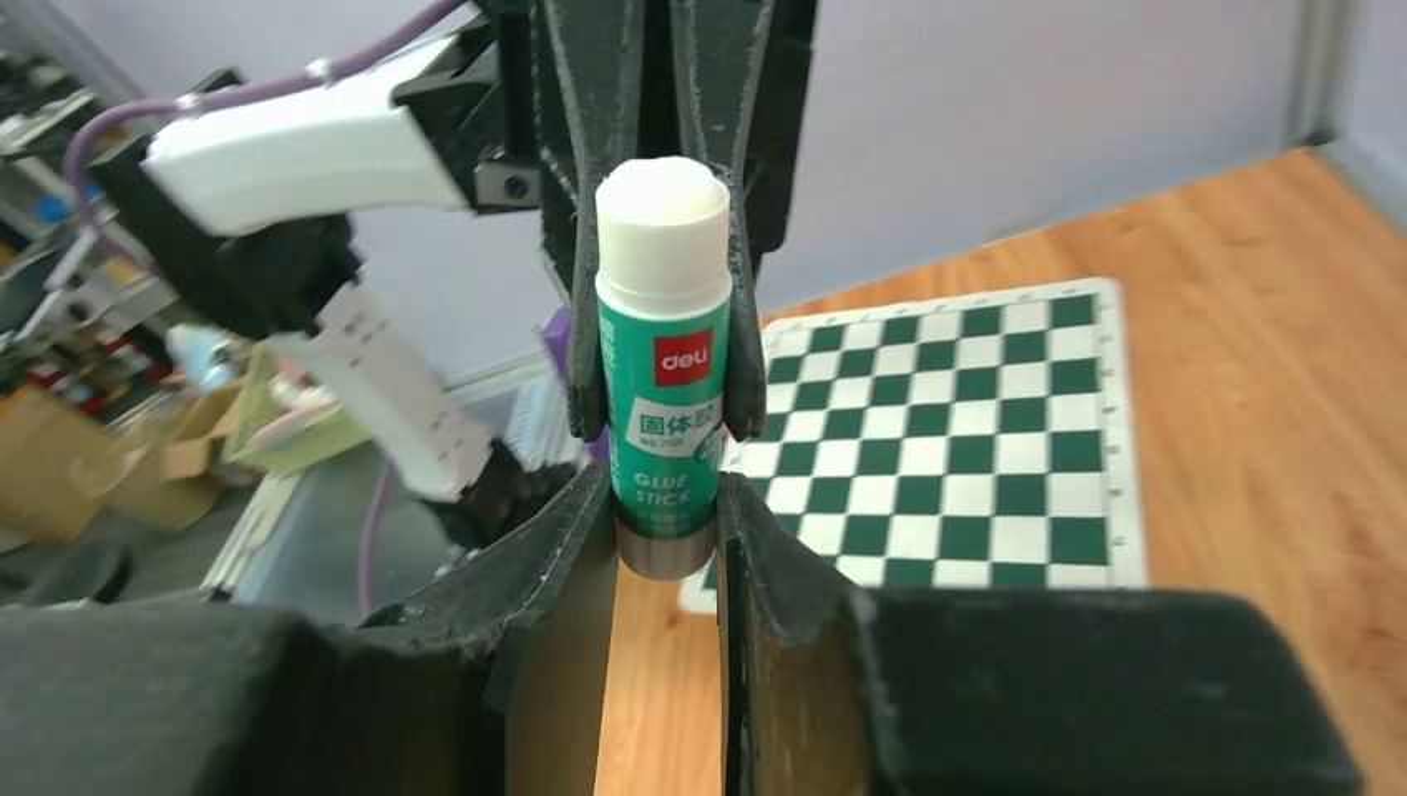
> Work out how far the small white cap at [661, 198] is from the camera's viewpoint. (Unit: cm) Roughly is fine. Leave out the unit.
9
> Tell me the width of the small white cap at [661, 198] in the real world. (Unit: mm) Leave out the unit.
17
